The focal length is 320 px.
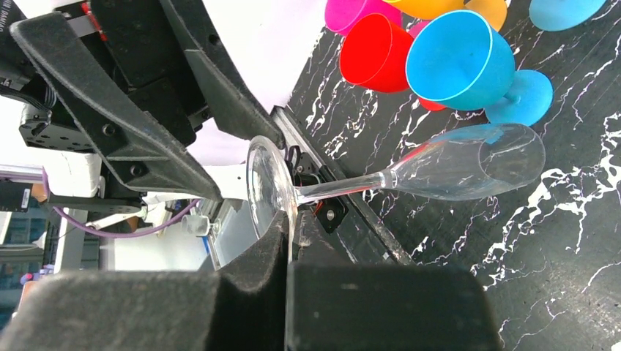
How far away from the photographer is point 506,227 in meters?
0.380

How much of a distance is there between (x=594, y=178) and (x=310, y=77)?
0.570 meters

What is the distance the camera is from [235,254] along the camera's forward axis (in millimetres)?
955

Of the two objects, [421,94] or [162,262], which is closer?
[421,94]

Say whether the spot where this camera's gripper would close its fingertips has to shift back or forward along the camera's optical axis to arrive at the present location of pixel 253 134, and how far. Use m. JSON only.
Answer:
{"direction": "forward", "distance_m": 0.052}

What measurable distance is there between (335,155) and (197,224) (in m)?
0.666

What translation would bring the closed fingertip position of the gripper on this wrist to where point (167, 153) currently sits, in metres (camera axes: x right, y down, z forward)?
(-0.069, -0.031, 0.019)

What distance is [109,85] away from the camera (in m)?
0.163

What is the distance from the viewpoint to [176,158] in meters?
0.167

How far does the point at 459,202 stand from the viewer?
43.0cm

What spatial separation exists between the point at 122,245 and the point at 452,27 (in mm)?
2809

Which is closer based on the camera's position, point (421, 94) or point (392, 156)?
point (421, 94)

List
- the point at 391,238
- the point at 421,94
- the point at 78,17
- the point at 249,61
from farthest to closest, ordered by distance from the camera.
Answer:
the point at 249,61 > the point at 391,238 > the point at 421,94 > the point at 78,17

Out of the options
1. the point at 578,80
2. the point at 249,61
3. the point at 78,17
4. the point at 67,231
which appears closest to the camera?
the point at 78,17

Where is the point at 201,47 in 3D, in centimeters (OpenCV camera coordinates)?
(-6.6, -8.0, 19.0)

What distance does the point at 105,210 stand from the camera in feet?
1.578

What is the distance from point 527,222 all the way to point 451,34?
0.752 feet

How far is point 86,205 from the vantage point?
459 millimetres

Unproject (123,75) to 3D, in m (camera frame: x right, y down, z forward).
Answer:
(-0.111, -0.061, 0.186)

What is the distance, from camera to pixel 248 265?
0.266 ft

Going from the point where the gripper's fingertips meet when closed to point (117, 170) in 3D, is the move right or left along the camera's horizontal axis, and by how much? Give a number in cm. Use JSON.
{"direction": "left", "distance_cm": 10.8}

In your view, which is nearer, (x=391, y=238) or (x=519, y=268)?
(x=519, y=268)

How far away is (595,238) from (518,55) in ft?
0.751

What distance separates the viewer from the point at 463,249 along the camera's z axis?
0.417 meters

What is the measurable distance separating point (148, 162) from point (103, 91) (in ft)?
0.157

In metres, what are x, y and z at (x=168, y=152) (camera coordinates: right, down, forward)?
(-0.075, -0.014, 0.167)

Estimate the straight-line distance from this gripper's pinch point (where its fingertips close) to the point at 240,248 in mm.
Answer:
826
